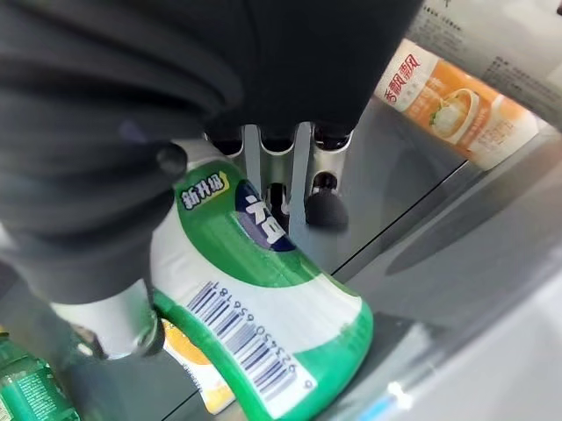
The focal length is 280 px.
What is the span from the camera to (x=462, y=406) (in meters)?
0.066

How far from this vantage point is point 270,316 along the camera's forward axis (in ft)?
0.239

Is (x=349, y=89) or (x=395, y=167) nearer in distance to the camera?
(x=349, y=89)

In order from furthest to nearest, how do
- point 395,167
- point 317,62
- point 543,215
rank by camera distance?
point 395,167 > point 543,215 > point 317,62

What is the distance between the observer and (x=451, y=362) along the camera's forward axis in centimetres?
6.9

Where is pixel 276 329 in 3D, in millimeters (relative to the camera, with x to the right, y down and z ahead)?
(2, 27, 72)

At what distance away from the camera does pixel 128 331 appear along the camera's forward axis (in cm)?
7.3

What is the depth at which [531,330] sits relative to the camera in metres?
0.066

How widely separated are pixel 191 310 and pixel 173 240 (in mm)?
19

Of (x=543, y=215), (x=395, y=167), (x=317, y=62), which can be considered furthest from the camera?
(x=395, y=167)

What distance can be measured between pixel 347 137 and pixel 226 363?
3.47 inches

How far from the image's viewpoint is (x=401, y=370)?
0.237 ft

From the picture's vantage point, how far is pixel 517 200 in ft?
0.404

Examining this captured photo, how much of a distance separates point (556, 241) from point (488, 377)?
0.148ft

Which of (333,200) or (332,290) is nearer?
(332,290)

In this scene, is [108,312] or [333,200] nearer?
[108,312]

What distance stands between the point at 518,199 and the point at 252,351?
134mm

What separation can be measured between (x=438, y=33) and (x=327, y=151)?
0.302 ft

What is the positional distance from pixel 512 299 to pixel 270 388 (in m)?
0.065

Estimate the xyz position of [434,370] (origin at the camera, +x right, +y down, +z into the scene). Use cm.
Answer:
(4.2, 3.7, 6.9)

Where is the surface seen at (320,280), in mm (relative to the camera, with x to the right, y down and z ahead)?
(15, 16, 78)

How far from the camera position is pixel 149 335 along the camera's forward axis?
0.079 meters

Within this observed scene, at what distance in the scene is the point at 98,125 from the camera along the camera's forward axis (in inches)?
1.87
